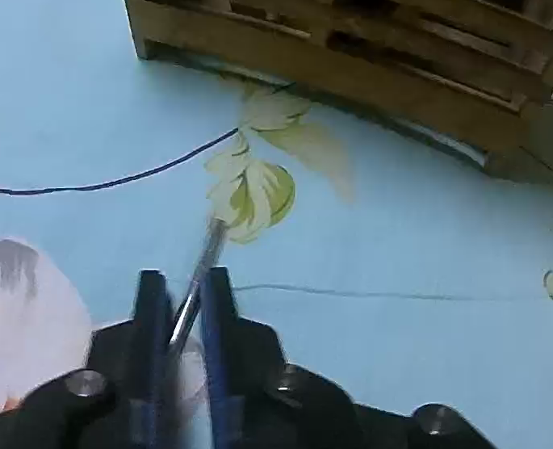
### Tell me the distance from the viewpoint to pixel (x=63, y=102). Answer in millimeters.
Pixel (x=63, y=102) appears at a camera distance of 150 mm.

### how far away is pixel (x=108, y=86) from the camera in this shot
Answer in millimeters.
Along the camera's viewing axis, pixel (x=108, y=86) is 155 mm out.

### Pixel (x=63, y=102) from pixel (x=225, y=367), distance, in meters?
The 3D distance between pixel (x=63, y=102) and pixel (x=225, y=367) comes to 0.109 m.

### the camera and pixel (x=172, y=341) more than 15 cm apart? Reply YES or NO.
NO

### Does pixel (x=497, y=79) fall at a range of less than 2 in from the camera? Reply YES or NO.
NO

